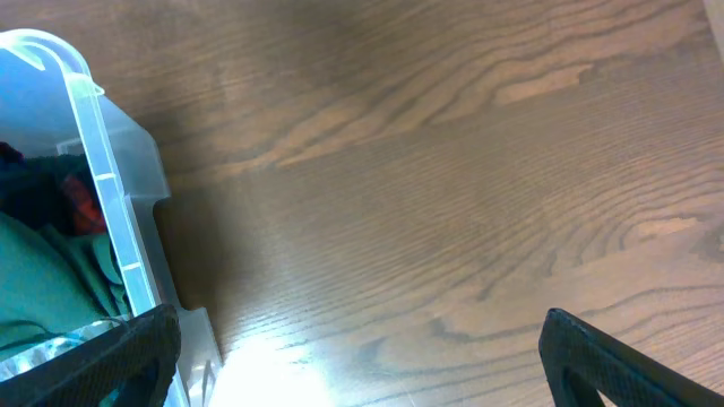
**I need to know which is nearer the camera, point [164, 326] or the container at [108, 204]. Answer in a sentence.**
In the comparison between point [164, 326] and the container at [108, 204], the closer to the camera is point [164, 326].

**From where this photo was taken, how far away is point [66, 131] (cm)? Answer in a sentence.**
The z-distance from the camera to point [66, 131] is 28.2cm.

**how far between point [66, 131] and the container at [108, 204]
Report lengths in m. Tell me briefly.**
Straight-line distance, point [66, 131] to the container at [108, 204]: 0.134m.

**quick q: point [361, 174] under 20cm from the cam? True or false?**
False

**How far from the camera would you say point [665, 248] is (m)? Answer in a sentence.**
The distance from the camera to point [665, 248] is 0.393m.

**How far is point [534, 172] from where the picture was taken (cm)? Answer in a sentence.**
The z-distance from the camera to point [534, 172] is 37.7cm.

